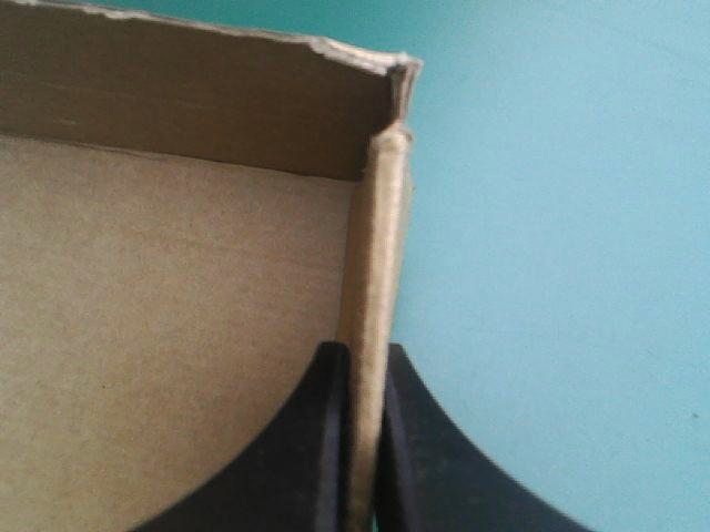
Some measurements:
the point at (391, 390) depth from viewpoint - 10 cm.
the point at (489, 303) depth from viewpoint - 22 cm.
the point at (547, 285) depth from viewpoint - 22 cm.
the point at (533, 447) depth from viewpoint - 20 cm.
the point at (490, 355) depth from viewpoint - 21 cm.
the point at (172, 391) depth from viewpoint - 19 cm.
